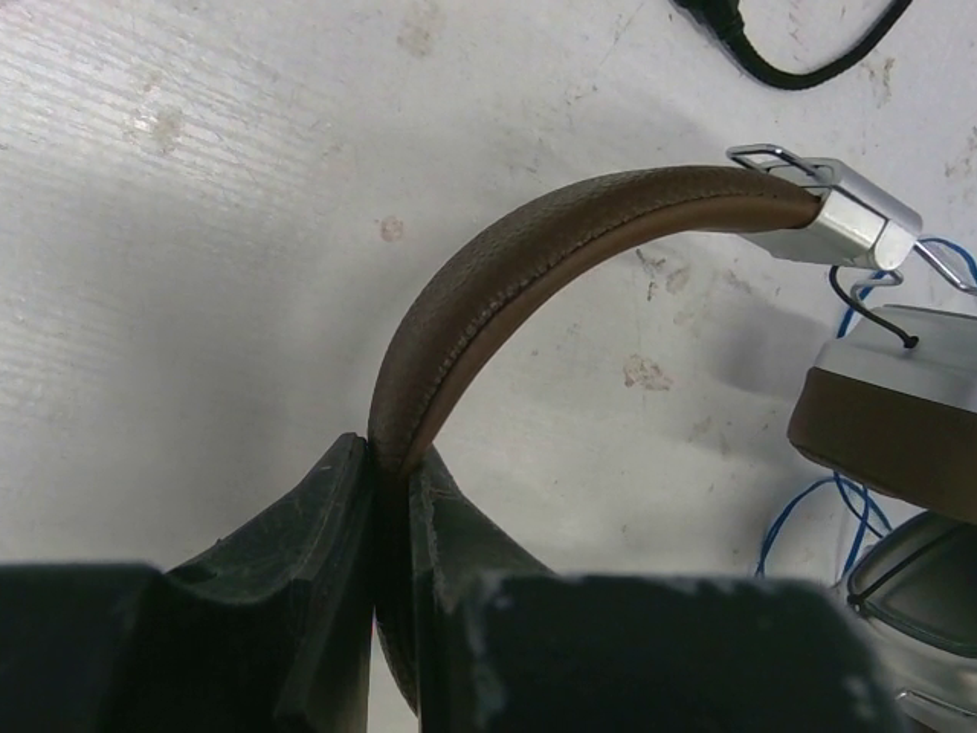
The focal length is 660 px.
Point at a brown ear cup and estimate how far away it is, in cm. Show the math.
Location: (967, 464)
Edges: (920, 504), (947, 407)
Span in the image = √((947 − 920)² + (504 − 407)²) = 101 px
Physical span ≈ 2.4 cm
Distance = focal length × physical span ÷ span in the image = 660 × 2.4 ÷ 101 = 15.7 cm
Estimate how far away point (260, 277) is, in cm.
16.2
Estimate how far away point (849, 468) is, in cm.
17.2
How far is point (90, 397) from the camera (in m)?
0.154
